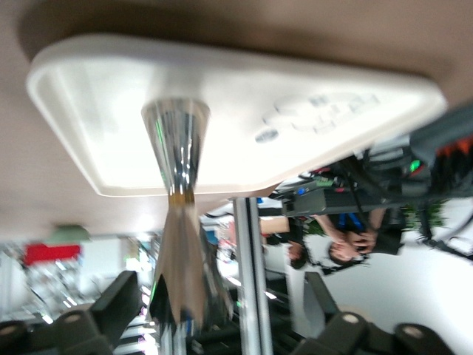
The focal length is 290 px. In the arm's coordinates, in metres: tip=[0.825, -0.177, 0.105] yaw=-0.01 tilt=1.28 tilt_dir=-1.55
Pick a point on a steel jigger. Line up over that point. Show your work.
Steel jigger: at (178, 170)
Where the gripper would land: (205, 138)
Error right in the picture ~ -0.016 m
Error up in the picture ~ 0.017 m, after correcting for the viewing angle (in raw pixels, the point is below the landing spot)
Picture right, in the arm's axes = (cos(yaw), sin(yaw)) = (cos(-0.01), sin(-0.01)) = (1.000, -0.010)
Picture up, in the arm's axes = (-sin(yaw), cos(yaw)) = (0.010, 1.000)
Move = error right * picture right + error up * picture up = -0.016 * (1.000, -0.010) + 0.017 * (0.010, 1.000) = (-0.016, 0.017) m
Target = tip + move = (0.825, -0.177) + (-0.016, 0.017) = (0.809, -0.160) m
Length of the move = sqrt((-0.016)**2 + 0.017**2) = 0.023 m
Lined up before the move (within 0.02 m)? 0.023 >= 0.02, so no
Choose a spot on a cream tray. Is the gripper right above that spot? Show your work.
Cream tray: at (310, 82)
Where the gripper would land: (205, 138)
Error right in the picture ~ 0.061 m
Error up in the picture ~ 0.038 m
Picture right, in the arm's axes = (cos(yaw), sin(yaw)) = (cos(-0.01), sin(-0.01)) = (1.000, -0.010)
Picture up, in the arm's axes = (-sin(yaw), cos(yaw)) = (0.010, 1.000)
Move = error right * picture right + error up * picture up = 0.061 * (1.000, -0.010) + 0.038 * (0.010, 1.000) = (0.061, 0.037) m
Target = tip + move = (0.825, -0.177) + (0.061, 0.037) = (0.886, -0.140) m
Length of the move = sqrt(0.061**2 + 0.037**2) = 0.071 m
Lined up (within 0.02 m)? 0.071 >= 0.02, so no
